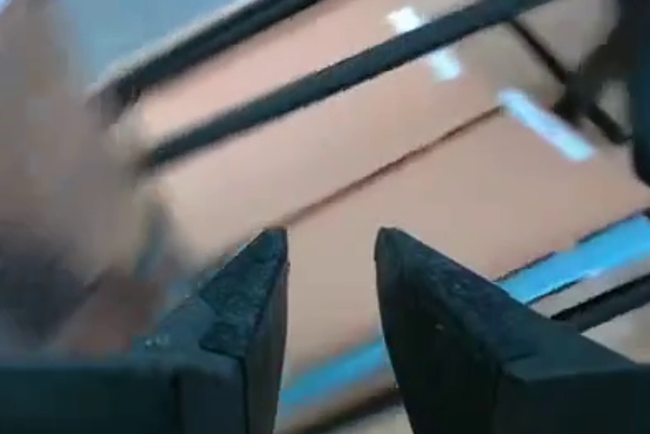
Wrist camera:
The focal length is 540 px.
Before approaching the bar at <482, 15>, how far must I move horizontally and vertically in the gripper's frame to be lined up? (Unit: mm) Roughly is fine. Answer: right by 100, up by 32
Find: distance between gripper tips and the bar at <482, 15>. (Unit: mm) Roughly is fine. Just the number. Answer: 216
